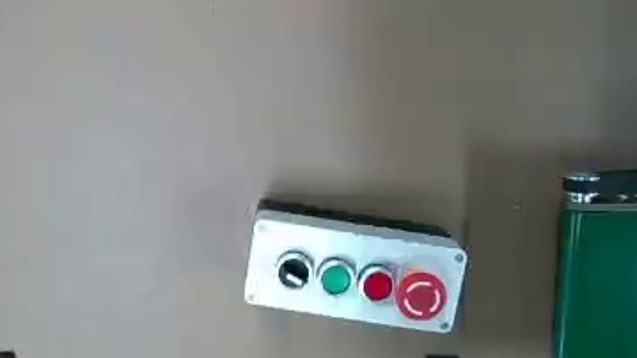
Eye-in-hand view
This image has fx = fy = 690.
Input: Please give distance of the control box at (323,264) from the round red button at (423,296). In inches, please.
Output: Roughly 3.1 in in a straight line.
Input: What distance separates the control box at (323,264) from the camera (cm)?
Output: 54.0 cm or so.
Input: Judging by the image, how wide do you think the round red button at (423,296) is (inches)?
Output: About 1.5 in, judging by the image.
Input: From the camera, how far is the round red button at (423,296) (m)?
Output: 0.527 m from the camera.
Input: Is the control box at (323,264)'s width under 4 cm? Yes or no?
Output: no
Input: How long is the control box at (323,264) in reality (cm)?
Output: I'd say 16.9 cm.
